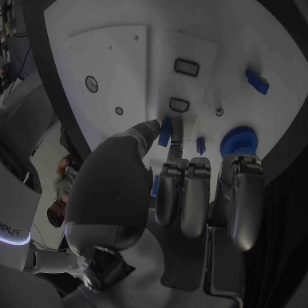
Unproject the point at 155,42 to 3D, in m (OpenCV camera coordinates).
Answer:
(0.002, -0.089, 0.086)

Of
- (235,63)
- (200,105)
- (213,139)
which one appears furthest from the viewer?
(213,139)

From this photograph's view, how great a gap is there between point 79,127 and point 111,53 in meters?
0.179

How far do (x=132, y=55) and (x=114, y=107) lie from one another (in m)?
0.068

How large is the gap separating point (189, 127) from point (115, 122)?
0.371 ft

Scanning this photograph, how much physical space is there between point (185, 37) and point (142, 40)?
1.59 inches

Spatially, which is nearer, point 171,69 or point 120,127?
point 171,69

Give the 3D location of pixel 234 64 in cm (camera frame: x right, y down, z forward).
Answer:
(8.3, -7.2, 7.8)

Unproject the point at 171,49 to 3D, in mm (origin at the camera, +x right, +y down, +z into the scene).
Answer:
(17, -78, 81)

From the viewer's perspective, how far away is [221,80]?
0.094 metres

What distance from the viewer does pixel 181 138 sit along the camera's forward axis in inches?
5.17

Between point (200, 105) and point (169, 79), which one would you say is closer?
point (169, 79)

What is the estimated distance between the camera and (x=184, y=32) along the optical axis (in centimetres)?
7.4

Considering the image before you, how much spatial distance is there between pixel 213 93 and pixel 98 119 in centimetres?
17.6

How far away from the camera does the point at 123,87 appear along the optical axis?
119 millimetres

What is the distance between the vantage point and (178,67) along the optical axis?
9.2cm

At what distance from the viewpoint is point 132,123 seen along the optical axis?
0.513ft

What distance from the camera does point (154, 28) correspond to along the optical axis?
0.076 meters

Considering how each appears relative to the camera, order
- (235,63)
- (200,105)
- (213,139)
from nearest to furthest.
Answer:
(235,63), (200,105), (213,139)

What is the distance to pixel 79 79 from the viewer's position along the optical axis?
11.9 cm

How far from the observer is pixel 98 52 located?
0.300 feet

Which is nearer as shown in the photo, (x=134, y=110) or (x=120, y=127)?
(x=134, y=110)

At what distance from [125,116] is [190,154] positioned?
0.119 m
